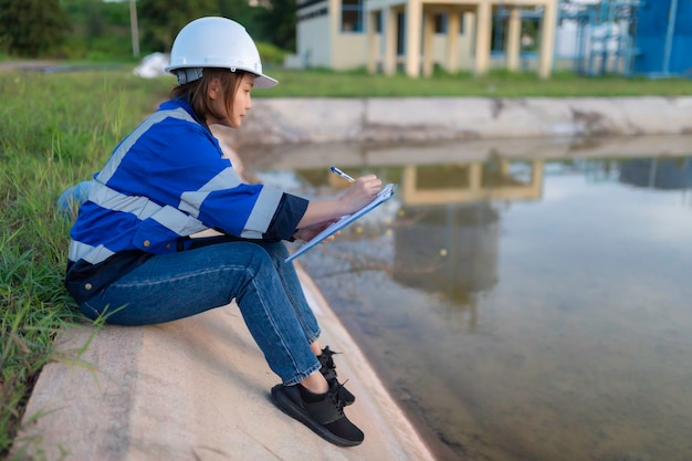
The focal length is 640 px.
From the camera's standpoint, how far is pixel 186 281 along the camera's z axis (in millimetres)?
1957

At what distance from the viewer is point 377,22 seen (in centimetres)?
2314

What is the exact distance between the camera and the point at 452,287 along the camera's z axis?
407cm

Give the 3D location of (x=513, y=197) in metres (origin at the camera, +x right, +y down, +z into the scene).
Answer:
(1.75, -0.35, 6.67)

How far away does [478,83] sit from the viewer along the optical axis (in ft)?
47.6

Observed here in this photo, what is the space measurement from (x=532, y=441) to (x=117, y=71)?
15.3 metres

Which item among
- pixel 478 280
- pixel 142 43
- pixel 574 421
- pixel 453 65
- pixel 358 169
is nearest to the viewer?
pixel 574 421

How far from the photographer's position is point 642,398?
2789mm

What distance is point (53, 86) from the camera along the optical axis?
6930 mm

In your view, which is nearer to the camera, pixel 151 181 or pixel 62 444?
pixel 62 444

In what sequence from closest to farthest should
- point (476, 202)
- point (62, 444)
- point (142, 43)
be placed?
1. point (62, 444)
2. point (476, 202)
3. point (142, 43)

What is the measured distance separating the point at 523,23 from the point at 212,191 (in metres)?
36.4

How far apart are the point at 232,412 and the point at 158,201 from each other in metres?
0.68

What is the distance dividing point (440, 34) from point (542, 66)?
7370 millimetres

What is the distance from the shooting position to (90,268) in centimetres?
199

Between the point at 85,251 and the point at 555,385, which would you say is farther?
the point at 555,385

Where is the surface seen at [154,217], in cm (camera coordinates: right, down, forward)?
(-59, -4, 198)

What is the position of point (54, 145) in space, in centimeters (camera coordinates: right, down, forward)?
(-178, -52, 391)

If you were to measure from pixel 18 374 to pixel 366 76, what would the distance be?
15.8 metres

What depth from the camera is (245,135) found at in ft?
32.8

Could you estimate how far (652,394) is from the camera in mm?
2820

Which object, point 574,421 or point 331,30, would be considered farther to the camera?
point 331,30

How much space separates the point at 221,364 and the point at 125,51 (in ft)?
116
